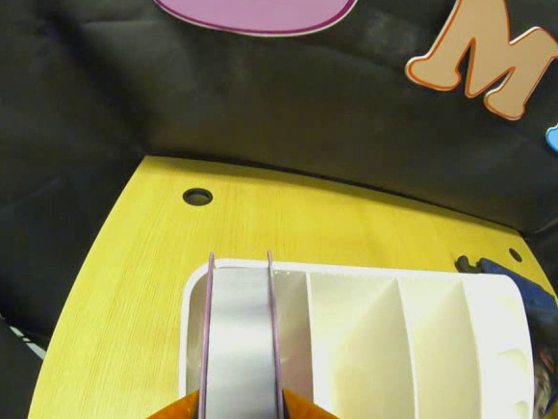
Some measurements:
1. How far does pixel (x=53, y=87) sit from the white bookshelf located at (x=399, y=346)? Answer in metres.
0.576
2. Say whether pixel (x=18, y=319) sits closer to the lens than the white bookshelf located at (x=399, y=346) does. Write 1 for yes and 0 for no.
0
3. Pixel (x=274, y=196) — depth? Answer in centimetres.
58.5
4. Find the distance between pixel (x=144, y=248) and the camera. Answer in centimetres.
39.9
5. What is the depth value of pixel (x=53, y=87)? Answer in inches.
13.7
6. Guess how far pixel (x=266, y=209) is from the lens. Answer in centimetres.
54.5
